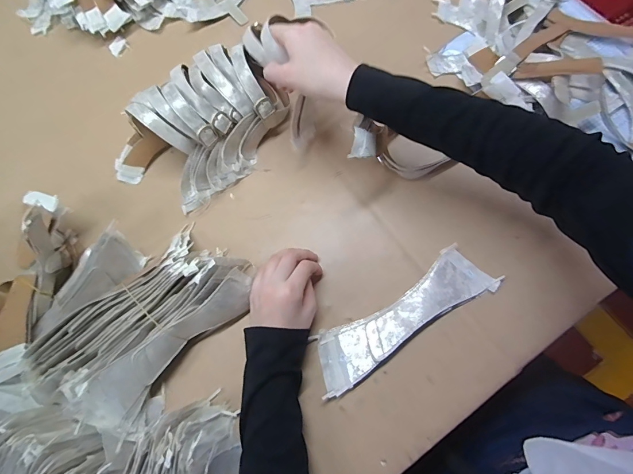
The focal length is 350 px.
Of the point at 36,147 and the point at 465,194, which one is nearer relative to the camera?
the point at 465,194

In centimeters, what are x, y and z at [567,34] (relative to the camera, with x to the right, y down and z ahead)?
(35.8, -28.9, 50.0)

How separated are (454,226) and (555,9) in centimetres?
36.3

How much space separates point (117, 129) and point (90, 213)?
14.5 centimetres

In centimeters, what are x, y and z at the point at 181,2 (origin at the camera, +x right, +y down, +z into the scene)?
(-22.4, -39.1, 58.3)

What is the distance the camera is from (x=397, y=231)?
0.45 meters

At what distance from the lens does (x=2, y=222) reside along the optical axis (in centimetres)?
50.4

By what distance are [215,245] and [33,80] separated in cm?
43.6

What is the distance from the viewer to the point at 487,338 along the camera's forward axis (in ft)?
1.32

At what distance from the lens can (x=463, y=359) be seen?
1.313ft

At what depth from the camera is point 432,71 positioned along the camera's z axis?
0.52m

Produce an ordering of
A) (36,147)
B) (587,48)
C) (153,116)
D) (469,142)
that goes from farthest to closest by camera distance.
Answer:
(36,147)
(587,48)
(153,116)
(469,142)

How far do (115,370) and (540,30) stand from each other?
2.317ft

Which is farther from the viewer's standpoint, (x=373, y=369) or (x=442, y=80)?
(x=442, y=80)

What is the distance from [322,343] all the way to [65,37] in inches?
25.32

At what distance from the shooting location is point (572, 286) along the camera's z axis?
1.313 ft

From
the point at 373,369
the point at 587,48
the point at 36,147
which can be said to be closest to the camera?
the point at 373,369

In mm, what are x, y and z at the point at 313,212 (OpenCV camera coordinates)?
(-3, -33, 468)

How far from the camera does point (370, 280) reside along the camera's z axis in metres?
0.44

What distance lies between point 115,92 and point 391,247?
49.4cm

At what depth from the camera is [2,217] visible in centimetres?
50.7

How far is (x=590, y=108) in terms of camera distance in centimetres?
43.8

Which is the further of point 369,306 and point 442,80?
point 442,80
